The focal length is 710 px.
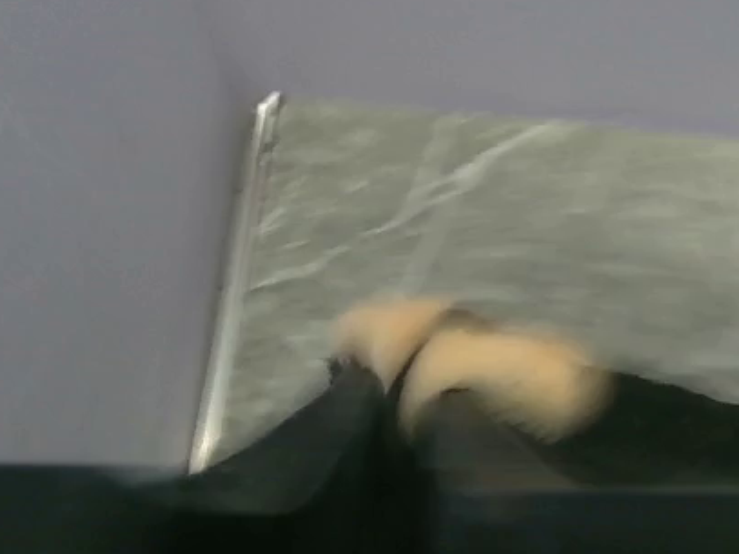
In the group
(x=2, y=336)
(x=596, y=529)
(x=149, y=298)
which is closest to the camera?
(x=596, y=529)

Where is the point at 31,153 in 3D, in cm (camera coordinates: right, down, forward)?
(-12.4, -4.6, 27.2)

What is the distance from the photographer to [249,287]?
0.46 meters

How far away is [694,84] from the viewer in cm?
42.6

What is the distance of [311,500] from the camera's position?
0.07m

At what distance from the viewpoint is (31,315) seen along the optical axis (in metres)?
0.28

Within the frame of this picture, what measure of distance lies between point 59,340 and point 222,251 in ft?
0.59

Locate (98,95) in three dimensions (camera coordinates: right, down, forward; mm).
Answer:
(-115, -78, 313)

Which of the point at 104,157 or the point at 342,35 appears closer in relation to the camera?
the point at 104,157

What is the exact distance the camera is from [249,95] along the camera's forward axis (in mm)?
503

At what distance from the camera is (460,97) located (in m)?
0.48

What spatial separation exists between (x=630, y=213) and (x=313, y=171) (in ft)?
0.70

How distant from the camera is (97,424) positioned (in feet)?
1.11

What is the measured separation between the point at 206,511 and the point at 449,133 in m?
0.46

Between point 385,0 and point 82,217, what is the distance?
8.26 inches

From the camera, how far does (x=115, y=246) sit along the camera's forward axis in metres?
0.34
